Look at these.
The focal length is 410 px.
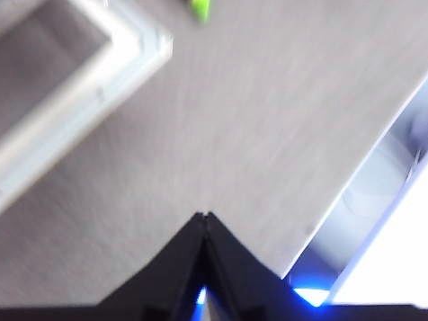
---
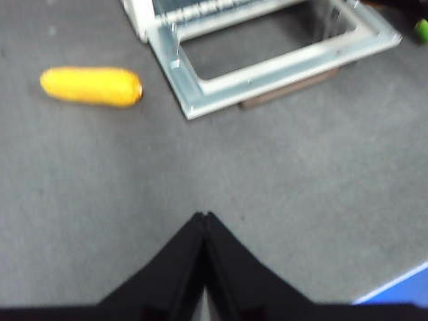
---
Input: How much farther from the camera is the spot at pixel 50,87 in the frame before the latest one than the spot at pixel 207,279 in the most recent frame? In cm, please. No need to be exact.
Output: 31 cm.
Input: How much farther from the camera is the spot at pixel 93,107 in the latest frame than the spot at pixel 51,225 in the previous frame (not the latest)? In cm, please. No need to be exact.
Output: 12 cm.
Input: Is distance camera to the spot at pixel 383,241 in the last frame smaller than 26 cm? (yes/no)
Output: No.
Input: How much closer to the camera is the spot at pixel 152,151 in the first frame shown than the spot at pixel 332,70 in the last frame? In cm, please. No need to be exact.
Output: 10 cm.
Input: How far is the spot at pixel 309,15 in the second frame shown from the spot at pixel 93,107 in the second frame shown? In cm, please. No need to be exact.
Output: 34 cm.
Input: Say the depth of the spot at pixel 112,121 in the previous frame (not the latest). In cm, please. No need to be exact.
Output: 43 cm.
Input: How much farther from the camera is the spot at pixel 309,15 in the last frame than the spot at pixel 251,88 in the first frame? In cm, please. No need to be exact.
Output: 13 cm.
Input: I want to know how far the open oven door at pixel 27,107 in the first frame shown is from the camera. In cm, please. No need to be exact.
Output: 42 cm.
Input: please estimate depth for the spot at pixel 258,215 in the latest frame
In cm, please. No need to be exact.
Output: 45 cm.
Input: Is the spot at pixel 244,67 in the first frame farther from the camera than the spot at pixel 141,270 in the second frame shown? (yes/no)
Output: Yes.
